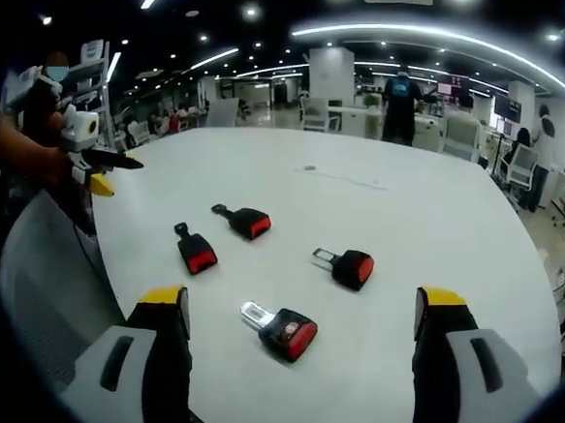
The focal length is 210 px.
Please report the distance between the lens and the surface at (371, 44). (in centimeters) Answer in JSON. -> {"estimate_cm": 367.9}
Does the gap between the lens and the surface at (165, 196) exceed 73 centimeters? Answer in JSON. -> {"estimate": false}
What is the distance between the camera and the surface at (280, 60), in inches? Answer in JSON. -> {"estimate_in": 197.4}
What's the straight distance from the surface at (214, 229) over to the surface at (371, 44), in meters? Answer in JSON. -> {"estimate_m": 6.067}
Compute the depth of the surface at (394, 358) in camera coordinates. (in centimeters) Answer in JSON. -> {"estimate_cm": 15.5}
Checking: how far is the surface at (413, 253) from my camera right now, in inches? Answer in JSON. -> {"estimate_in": 11.3}
